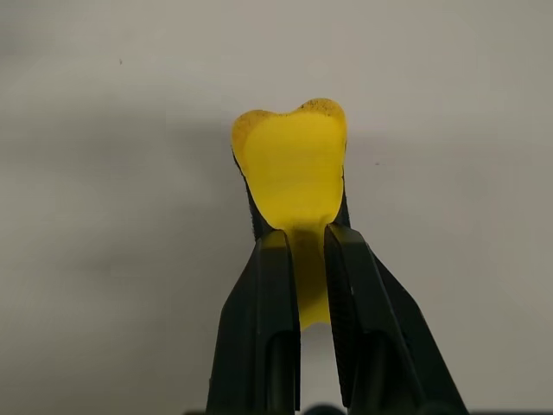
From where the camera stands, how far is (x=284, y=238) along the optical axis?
3.49 inches

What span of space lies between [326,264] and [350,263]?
0.063ft

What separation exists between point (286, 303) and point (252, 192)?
0.148ft

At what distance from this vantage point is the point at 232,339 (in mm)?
62

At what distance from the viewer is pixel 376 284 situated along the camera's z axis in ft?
0.226

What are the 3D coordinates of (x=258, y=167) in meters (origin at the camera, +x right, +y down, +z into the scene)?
(-0.004, -0.012, 0.104)

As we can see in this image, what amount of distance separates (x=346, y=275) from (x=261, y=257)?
0.019 m

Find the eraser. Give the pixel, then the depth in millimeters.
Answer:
(294, 165), 103 millimeters

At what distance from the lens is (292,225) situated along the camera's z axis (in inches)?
3.94

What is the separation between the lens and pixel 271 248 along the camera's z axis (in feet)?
0.265

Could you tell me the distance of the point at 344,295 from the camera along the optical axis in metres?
0.072

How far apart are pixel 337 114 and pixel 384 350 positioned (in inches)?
2.88

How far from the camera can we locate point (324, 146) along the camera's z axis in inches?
4.14

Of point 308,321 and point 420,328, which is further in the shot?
point 308,321

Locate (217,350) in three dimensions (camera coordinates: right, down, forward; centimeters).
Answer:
(-1.0, 2.6, 6.1)

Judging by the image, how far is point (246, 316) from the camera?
66 millimetres
